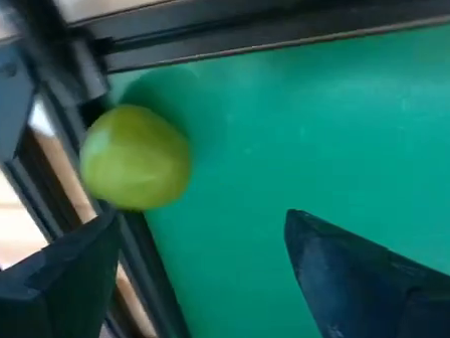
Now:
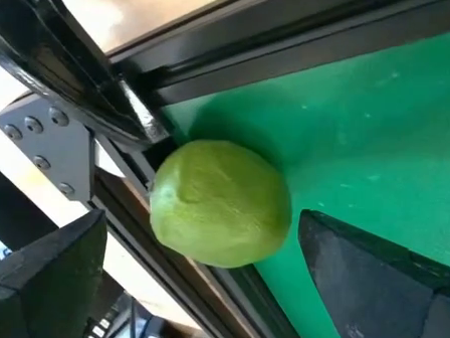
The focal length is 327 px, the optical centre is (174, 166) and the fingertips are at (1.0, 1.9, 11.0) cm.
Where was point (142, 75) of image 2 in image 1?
[93, 43]
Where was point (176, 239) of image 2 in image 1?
[102, 177]
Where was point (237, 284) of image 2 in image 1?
[134, 239]
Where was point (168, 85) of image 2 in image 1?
[116, 52]
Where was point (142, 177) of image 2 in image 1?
[71, 134]
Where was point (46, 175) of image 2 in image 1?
out of view
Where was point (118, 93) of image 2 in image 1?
[72, 51]
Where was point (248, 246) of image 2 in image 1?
[159, 185]
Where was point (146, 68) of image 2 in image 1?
[99, 36]
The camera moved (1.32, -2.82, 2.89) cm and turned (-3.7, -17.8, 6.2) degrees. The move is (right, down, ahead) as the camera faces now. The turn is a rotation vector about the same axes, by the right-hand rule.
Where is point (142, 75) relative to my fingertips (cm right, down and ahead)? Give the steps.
Same point in image 1: (93, 43)
Lens distortion: small
Corrected for the turn = (93, 43) rotated by (3.7, 17.8, -6.2) degrees = (182, 27)
Parallax in y = 27 - 75 = -48 px
Pixels from centre = 27 - 166 = -139 px
Depth = (focal length * move down - pixels from centre * move ahead) / parallax = (327 * (-2.82) - (-139) * 2.89) / (-48) = (-922.14 - (-401.71)) / (-48) = -520.43 / (-48) = 10.8 cm
Right of the camera = (x - centre x) * depth / focal length = (142 - 174) * 10.8 / 327 = -1.1 cm
Down from the camera = (y - centre y) * depth / focal length = (75 - 166) * 10.8 / 327 = -3.0 cm
From the fingertips = (right, down, depth) - fingertips = (-1.1, -3.0, 10.8) - (1.0, 1.9, 11.0) = (-2.1, -4.9, -0.2) cm
If I closed now, would that point be between the fingertips? no
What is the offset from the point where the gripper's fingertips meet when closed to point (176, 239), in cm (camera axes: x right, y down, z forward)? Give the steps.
Same point in image 1: (102, 177)
Lens distortion: small
Corrected for the turn = (102, 177) rotated by (3.7, 17.8, -6.2) degrees = (205, 158)
Parallax in y = 158 - 239 = -81 px
Pixels from centre = 158 - 166 = -8 px
Depth = (focal length * move down - pixels from centre * move ahead) / parallax = (327 * (-2.82) - (-8) * 2.89) / (-81) = (-922.14 - (-23.12)) / (-81) = -899.02 / (-81) = 11.1 cm
Right of the camera = (x - centre x) * depth / focal length = (176 - 174) * 11.1 / 327 = 0.1 cm
Down from the camera = (y - centre y) * depth / focal length = (239 - 166) * 11.1 / 327 = 2.5 cm
From the fingertips = (right, down, depth) - fingertips = (0.1, 2.5, 11.1) - (1.0, 1.9, 11.0) = (-0.9, 0.6, 0.1) cm
If I closed now, would that point be between the fingertips? yes
